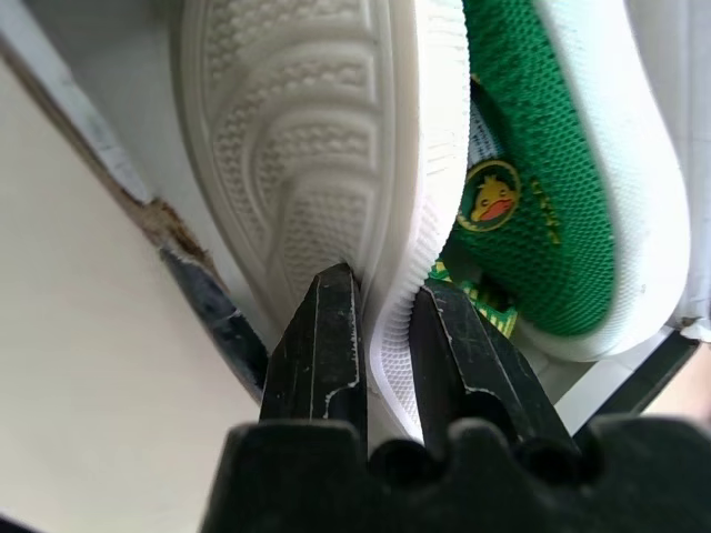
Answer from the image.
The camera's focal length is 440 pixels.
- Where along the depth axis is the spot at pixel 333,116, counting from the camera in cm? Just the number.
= 7.7
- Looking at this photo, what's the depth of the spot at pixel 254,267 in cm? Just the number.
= 11.2
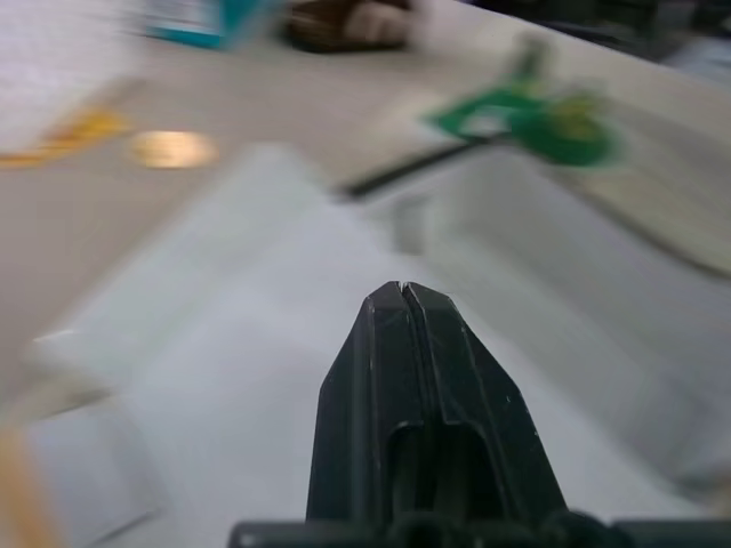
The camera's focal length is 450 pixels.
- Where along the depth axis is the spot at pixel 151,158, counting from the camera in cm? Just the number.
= 25.6
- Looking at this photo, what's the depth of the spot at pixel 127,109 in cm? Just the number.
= 29.0
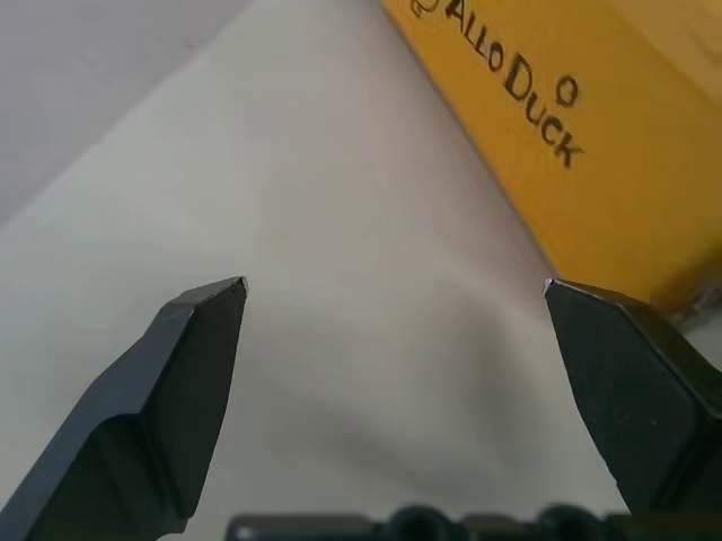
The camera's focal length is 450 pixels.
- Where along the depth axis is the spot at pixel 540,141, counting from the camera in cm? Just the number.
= 10.8
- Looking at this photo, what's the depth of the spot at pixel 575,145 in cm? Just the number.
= 9.9
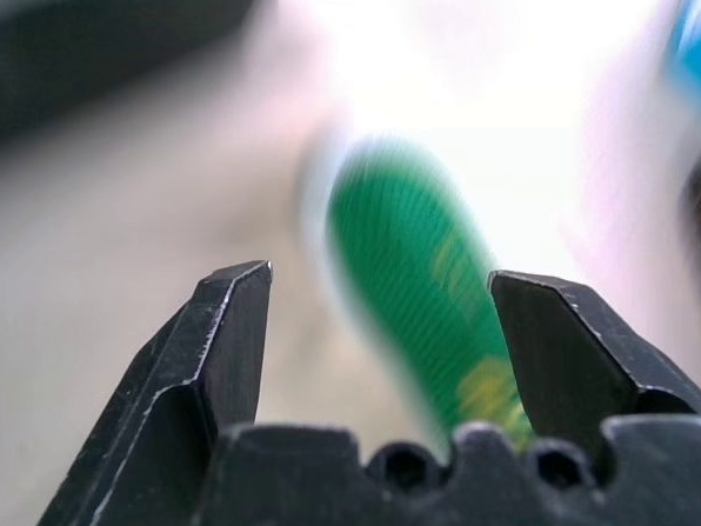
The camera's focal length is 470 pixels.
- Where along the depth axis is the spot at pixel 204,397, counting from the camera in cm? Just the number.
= 6.1
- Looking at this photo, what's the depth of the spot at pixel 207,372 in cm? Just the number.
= 6.2
